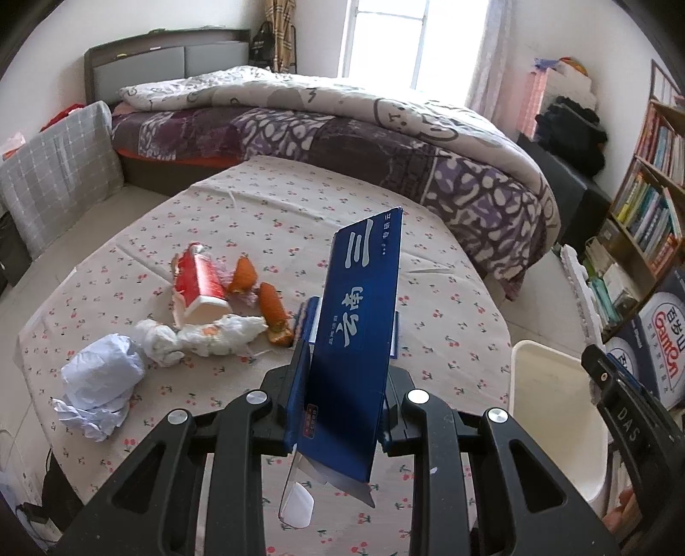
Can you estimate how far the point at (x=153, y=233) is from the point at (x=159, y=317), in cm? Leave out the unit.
17.5
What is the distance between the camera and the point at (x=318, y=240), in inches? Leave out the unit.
13.9
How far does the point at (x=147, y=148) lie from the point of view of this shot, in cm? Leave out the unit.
71.4
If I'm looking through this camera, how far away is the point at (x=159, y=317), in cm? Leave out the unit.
24.8
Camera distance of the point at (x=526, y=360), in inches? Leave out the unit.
11.3
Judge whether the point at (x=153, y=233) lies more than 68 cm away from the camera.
No.
